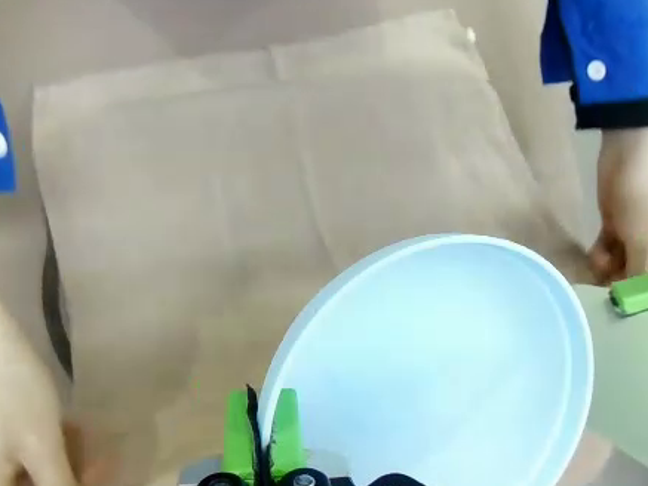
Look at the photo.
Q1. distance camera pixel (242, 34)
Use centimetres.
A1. The camera is 43.9 centimetres from pixel (242, 34).

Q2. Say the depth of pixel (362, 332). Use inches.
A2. Around 6.2 inches.

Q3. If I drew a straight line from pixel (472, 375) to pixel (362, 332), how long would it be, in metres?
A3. Just about 0.043 metres.

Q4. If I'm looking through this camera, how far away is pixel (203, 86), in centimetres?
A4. About 42.5 centimetres.

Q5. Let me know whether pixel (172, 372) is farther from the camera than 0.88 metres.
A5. No

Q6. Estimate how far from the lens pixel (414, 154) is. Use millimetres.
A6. Looks like 468 millimetres.

